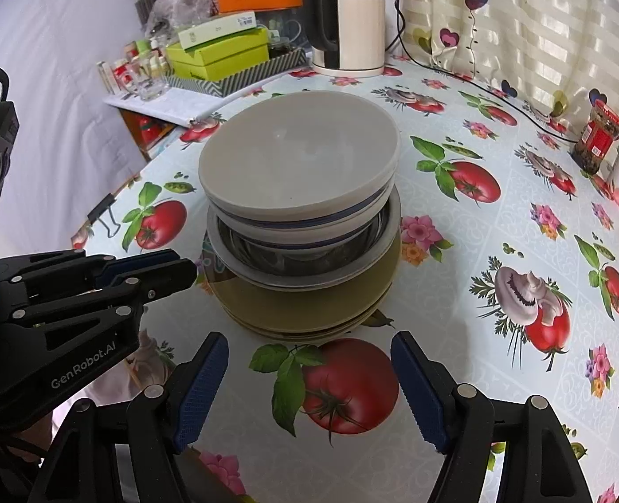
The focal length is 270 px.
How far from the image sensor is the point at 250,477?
13.2 centimetres

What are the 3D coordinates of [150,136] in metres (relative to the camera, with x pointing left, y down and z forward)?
(0.574, -0.427, 0.812)

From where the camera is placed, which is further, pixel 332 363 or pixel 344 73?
pixel 344 73

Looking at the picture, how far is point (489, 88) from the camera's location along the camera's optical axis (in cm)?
42.4

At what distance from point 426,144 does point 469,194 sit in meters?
0.09

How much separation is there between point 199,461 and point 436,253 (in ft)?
0.81

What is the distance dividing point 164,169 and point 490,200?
0.40 m

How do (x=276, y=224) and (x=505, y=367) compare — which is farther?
(x=505, y=367)

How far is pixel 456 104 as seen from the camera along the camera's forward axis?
370 mm

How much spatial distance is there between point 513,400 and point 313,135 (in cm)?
23.8

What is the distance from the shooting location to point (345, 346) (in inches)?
7.15

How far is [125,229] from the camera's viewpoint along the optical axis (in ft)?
0.89

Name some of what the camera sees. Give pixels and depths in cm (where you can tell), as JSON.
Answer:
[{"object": "red-lidded jar", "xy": [599, 139]}, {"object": "steel bowl", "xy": [308, 259], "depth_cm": 14.9}, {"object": "kettle", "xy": [348, 20]}]

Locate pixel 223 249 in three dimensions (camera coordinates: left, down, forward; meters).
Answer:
(0.052, -0.002, 0.161)

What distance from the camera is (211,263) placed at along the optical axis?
192mm

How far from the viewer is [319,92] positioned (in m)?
0.16

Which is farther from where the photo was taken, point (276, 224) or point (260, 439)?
point (260, 439)

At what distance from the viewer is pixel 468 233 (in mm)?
224
